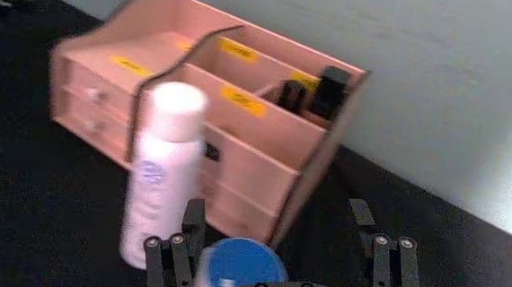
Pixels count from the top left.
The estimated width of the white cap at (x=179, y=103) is 3.2 cm.
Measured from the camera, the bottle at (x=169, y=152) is 22.0 cm away.
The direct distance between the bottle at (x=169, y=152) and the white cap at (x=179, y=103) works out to 3.2 cm.
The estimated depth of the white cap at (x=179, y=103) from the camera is 21.5 cm.
